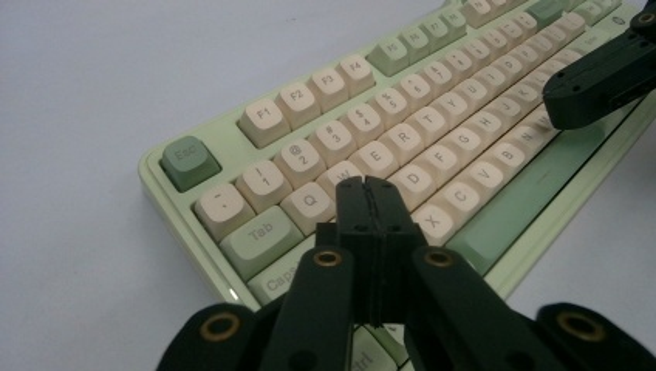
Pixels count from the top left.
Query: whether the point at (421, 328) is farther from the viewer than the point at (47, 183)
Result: no
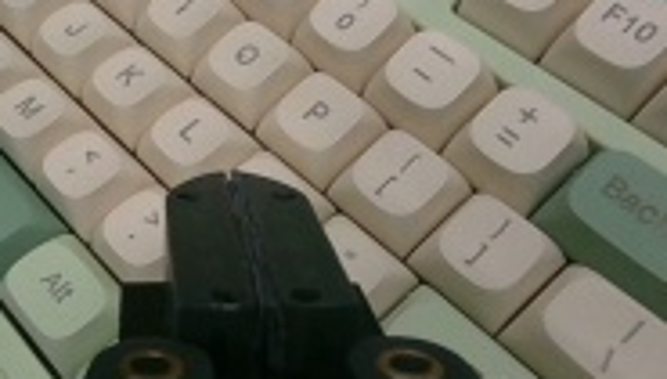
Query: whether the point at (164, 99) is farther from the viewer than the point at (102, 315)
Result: yes
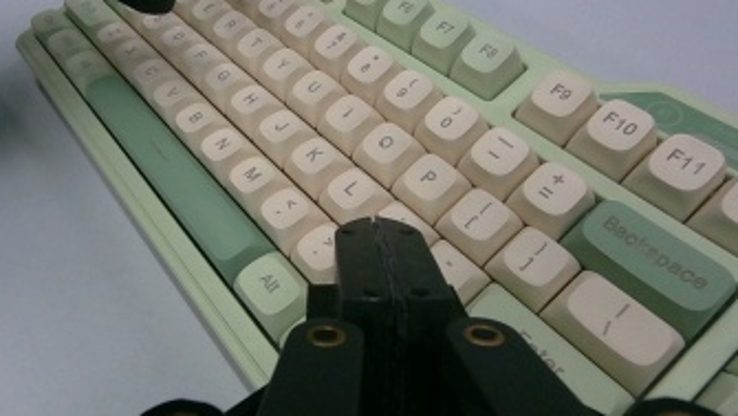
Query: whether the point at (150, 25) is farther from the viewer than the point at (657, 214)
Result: yes
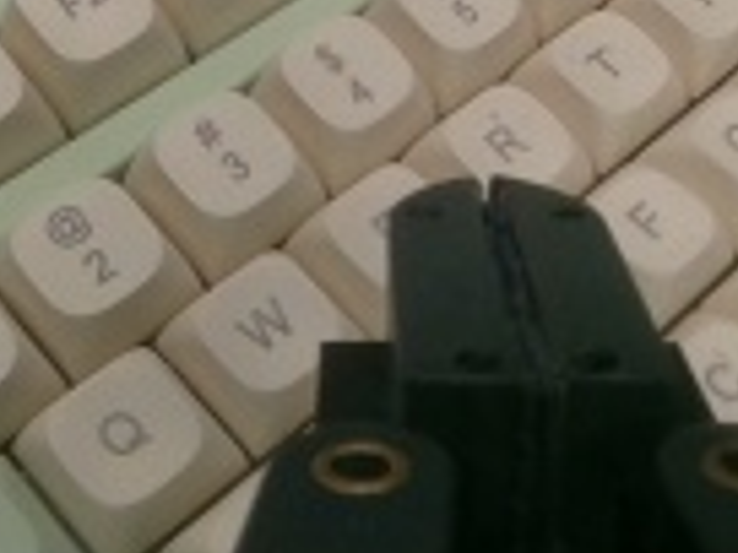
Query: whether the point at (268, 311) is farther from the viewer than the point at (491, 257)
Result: yes
